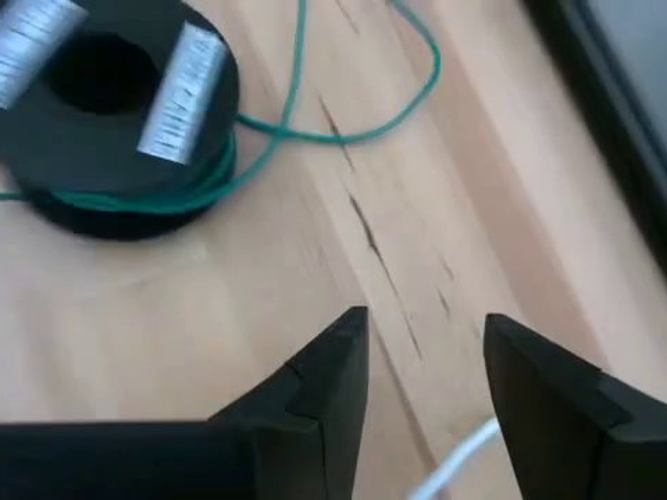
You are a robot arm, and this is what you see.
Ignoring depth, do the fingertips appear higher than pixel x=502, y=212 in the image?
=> no
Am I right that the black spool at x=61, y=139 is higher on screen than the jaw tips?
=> yes
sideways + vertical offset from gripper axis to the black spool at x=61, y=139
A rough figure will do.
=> 9 centimetres to the left; 4 centimetres up
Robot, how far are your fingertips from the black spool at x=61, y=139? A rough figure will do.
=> 10 centimetres
